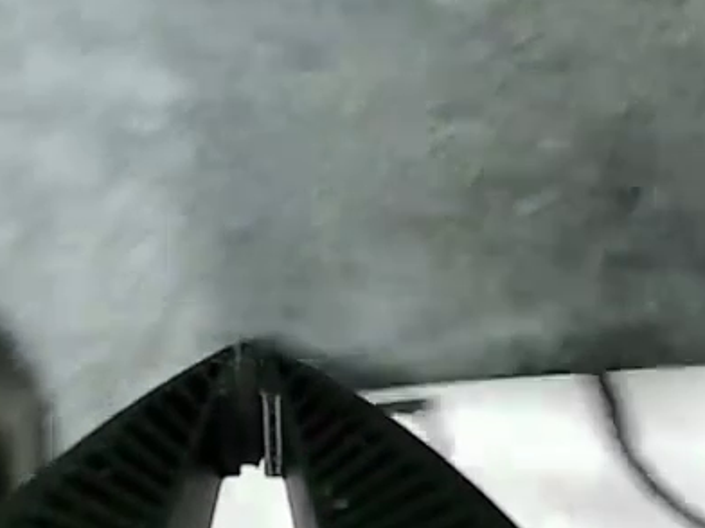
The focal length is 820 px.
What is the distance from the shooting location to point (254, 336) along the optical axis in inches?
5.26

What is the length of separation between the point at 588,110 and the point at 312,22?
0.041m

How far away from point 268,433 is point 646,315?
6.3 cm

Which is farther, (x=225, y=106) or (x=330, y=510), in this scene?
(x=225, y=106)

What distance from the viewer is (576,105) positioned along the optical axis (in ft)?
0.386

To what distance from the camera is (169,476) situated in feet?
0.327

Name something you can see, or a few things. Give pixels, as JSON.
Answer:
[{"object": "white shirt", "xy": [633, 514]}]

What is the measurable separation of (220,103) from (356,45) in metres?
0.021

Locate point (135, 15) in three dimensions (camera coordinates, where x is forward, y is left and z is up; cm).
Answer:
(10.8, 2.9, 3.4)

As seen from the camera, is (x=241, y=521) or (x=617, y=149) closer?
(x=617, y=149)

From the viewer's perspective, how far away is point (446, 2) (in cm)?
11.0

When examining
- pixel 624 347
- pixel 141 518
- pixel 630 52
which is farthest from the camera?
pixel 624 347

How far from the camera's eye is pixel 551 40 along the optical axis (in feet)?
0.371

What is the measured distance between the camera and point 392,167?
0.397 feet

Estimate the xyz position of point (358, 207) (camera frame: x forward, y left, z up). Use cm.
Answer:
(12.4, -0.1, 0.9)

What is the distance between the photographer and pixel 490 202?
0.408 feet

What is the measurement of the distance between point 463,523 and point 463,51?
0.062 m

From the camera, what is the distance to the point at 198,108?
11.5 centimetres
